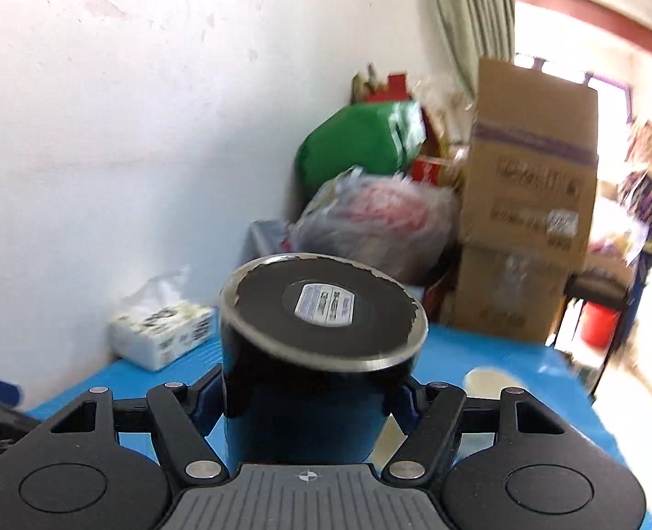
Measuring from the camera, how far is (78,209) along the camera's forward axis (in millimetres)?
320

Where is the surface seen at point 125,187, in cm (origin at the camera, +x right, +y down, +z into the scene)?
(-25.9, -10.7, 38.8)

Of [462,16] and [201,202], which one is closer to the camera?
[201,202]

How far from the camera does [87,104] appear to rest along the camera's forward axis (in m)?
0.296

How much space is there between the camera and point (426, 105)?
122.7cm

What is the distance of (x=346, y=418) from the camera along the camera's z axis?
0.092m

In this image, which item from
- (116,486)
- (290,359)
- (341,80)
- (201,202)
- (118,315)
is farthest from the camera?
(341,80)

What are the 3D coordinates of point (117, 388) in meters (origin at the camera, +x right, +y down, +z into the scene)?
(-0.243, 0.141, 0.330)

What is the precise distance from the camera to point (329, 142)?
0.830 m

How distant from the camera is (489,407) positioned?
0.085 m

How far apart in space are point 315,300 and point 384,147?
74.0 cm

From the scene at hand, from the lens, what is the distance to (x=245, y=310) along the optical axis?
9.5 centimetres

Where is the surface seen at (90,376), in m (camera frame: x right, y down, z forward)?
(-0.307, 0.141, 0.354)

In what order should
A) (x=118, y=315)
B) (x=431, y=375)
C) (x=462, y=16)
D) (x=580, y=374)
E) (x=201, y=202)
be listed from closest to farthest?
(x=118, y=315)
(x=431, y=375)
(x=201, y=202)
(x=580, y=374)
(x=462, y=16)

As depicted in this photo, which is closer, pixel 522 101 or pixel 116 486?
pixel 116 486

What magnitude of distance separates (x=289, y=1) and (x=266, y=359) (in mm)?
927

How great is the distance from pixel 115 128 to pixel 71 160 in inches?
3.04

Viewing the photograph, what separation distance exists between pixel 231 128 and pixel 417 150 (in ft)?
1.972

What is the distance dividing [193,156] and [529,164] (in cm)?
56.8

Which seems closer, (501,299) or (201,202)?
(201,202)

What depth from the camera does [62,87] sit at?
255 mm

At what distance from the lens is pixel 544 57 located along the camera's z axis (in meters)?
2.303

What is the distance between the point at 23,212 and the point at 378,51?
71.45 inches
